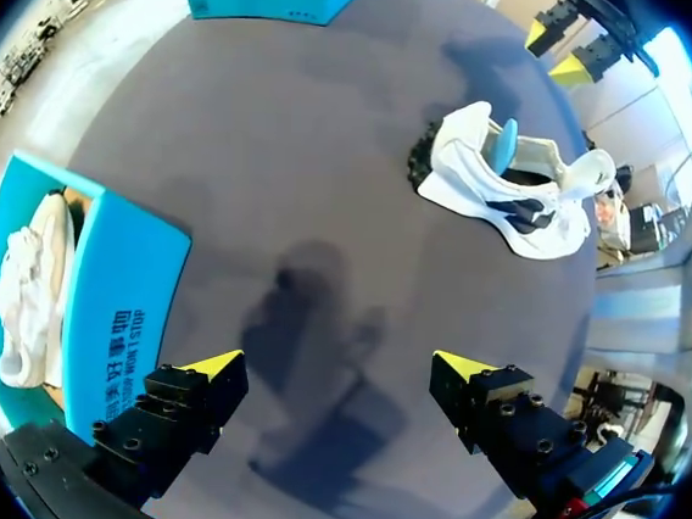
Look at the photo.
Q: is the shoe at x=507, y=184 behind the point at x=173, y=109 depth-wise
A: No
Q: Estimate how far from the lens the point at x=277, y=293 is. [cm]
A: Roughly 24.4cm
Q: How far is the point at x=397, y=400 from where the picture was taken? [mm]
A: Roughly 246mm
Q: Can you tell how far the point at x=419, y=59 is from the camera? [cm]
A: Roughly 32.1cm
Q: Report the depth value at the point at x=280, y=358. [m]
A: Roughly 0.236m
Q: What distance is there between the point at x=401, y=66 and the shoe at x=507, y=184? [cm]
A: Roughly 26.1cm
